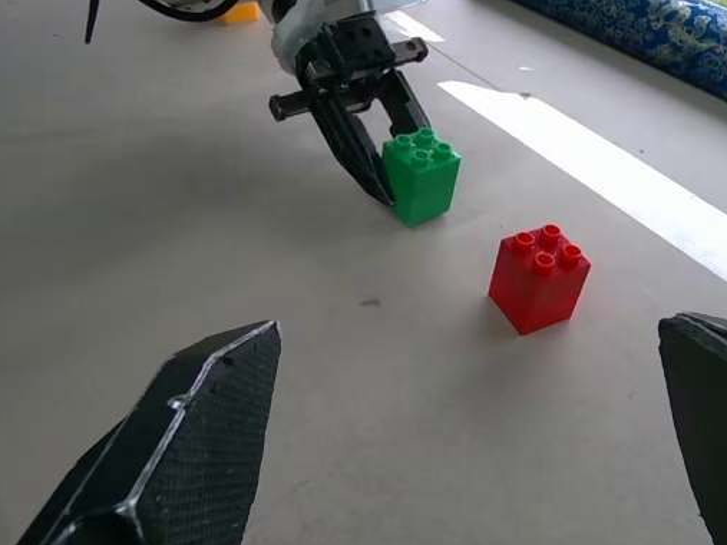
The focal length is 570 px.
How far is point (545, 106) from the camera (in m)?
0.427
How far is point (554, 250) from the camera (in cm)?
25.7
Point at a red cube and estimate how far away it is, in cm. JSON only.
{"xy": [541, 270], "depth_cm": 24.4}
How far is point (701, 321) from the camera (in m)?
0.090
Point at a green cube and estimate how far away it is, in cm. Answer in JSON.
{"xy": [420, 162], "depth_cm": 29.3}
